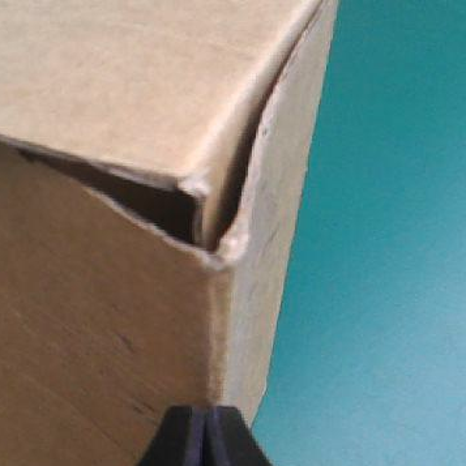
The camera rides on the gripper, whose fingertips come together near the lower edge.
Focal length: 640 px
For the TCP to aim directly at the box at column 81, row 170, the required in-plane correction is 2.0 centimetres left and 5.3 centimetres up.
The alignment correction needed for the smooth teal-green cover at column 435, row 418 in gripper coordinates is 10.0 centimetres right and 7.8 centimetres down.
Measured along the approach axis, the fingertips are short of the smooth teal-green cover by 13.4 centimetres.
